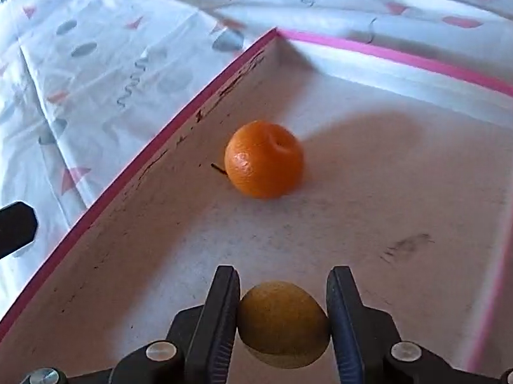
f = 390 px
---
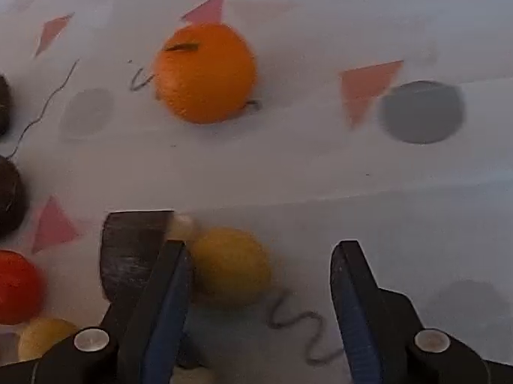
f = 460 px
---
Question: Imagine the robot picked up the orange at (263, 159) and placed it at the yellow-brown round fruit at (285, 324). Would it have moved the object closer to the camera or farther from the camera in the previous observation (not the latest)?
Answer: Closer

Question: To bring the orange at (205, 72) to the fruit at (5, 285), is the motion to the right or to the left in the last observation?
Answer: Left

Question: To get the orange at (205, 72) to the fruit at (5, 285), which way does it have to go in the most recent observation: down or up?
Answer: Down

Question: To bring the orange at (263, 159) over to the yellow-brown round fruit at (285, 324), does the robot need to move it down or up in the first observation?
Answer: Down

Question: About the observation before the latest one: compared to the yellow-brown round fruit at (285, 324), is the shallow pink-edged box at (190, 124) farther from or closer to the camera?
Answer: Farther

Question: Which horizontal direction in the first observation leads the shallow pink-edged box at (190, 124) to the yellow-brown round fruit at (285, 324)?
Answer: Right

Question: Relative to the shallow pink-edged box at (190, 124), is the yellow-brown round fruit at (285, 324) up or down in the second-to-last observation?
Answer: Down

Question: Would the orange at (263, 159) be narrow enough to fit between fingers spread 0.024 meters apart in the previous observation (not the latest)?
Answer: No

